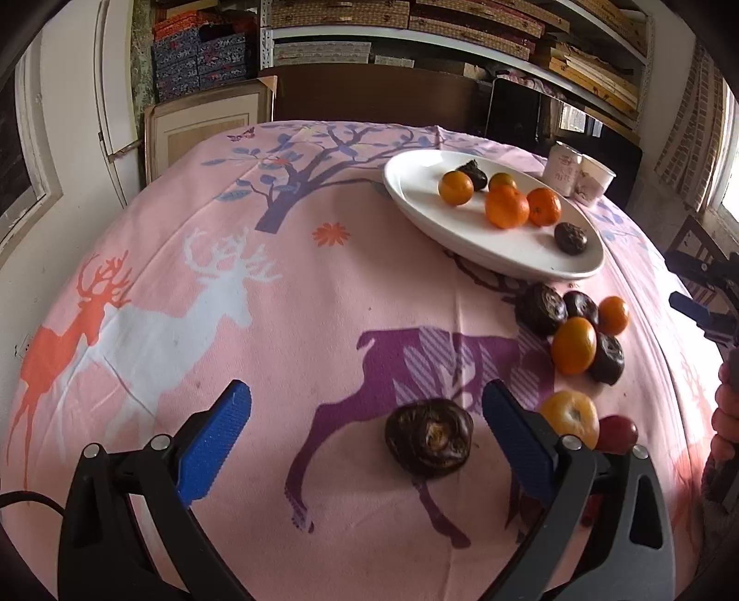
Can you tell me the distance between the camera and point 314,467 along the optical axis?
120mm

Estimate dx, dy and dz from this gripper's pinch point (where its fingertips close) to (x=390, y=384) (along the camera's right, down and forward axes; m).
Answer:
(0.014, 0.010, 0.023)

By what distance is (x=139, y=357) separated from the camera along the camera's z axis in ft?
0.460

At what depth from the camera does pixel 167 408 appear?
0.125 metres

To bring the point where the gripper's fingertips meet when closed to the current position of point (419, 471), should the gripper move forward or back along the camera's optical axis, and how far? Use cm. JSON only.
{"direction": "back", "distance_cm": 2.1}

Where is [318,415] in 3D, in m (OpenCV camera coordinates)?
(-0.024, 0.058, 0.139)

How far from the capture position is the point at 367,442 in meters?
0.131

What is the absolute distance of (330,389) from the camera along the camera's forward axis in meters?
0.149

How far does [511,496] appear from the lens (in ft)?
0.359

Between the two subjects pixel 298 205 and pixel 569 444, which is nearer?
pixel 569 444

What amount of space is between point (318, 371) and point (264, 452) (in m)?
0.055

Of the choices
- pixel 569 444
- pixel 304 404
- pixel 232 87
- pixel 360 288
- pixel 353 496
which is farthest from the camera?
pixel 232 87

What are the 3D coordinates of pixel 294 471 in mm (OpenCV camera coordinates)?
(-34, 80, 117)

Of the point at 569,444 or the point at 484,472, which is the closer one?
the point at 569,444

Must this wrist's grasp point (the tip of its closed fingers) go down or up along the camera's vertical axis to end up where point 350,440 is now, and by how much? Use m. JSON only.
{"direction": "down", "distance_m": 0.033}

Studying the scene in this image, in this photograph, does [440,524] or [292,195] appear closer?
[440,524]

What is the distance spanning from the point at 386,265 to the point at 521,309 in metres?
0.110

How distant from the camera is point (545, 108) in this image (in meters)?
1.698

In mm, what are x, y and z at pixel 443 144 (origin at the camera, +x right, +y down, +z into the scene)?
(141, -289, 446)

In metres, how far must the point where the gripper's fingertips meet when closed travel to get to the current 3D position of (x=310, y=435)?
0.042

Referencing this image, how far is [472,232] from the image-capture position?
0.814 ft

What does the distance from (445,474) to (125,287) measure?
0.261 m

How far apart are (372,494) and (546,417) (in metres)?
0.099

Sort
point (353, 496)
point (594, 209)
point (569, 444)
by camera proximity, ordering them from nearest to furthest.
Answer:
point (569, 444), point (353, 496), point (594, 209)

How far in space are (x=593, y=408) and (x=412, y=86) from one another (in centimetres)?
118.6

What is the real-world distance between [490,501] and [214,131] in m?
1.320

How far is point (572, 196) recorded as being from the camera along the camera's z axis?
0.397m
